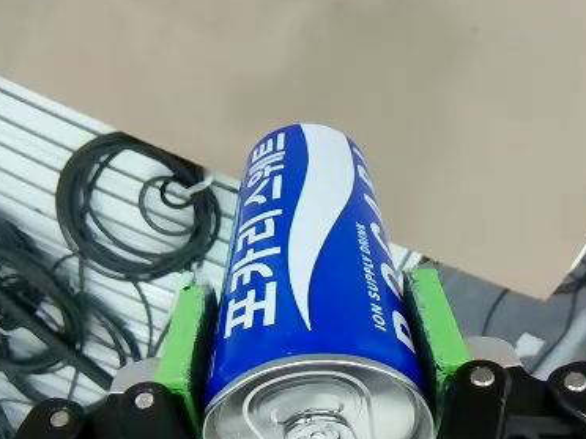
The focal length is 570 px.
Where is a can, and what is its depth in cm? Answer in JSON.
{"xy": [318, 417], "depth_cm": 10.5}
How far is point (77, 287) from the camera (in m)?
0.609
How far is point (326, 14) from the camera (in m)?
0.401
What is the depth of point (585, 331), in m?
1.633
